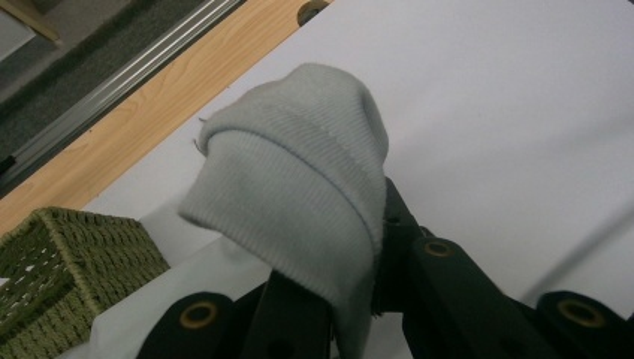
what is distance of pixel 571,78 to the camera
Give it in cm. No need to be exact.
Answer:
34 cm
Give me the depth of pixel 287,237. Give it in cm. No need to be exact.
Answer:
7 cm
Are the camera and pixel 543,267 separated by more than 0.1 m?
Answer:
yes
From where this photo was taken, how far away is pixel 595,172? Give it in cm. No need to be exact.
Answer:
32 cm
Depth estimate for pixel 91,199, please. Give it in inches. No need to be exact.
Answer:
16 in
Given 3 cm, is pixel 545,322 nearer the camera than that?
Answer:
no
